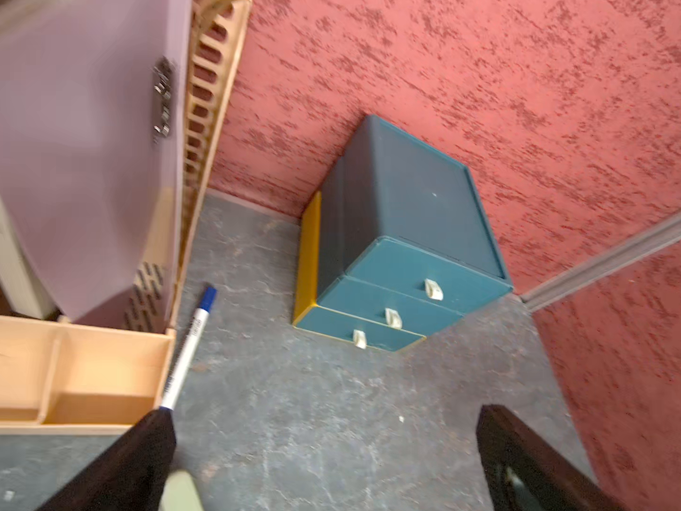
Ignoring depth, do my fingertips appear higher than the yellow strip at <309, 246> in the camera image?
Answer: no
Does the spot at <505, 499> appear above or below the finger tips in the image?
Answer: below
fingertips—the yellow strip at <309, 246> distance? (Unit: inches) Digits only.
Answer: 15.8
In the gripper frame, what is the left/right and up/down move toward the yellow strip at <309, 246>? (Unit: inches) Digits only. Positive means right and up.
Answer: [-1.0, -5.6]
